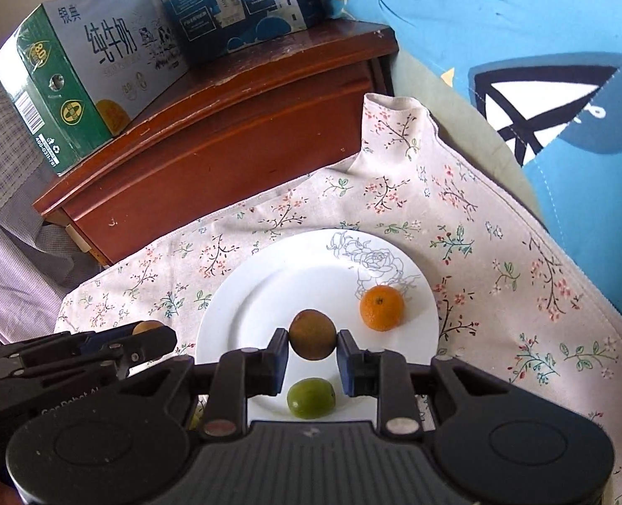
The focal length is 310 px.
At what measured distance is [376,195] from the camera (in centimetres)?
33.4

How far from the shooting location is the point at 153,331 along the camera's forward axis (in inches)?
6.88

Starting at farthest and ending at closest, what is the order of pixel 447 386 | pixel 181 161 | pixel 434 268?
pixel 181 161
pixel 434 268
pixel 447 386

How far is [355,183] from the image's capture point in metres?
0.34

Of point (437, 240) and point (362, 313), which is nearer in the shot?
point (362, 313)

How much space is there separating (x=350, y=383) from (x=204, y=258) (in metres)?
0.29

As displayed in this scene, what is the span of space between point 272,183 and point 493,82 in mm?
283

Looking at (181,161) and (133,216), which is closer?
(181,161)

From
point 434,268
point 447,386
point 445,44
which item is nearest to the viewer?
point 447,386

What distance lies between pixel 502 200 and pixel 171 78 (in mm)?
500

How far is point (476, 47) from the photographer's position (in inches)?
5.57

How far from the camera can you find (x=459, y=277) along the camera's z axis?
242 mm

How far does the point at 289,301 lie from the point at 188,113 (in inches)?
8.43

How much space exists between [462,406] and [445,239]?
22.6 centimetres

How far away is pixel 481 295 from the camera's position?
8.82 inches

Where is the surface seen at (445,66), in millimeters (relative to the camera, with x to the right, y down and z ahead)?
(100, -139, 185)

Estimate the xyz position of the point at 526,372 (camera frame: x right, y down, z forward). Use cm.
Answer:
(15.6, 8.5, 17.2)

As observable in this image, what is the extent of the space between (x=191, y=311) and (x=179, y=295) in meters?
0.03

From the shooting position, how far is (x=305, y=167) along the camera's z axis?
370 mm

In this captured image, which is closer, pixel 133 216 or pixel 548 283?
pixel 548 283

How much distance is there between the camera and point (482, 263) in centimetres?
23.3

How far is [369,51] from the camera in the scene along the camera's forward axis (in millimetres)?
264

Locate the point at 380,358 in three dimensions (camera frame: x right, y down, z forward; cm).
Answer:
(2.2, 3.4, 9.3)
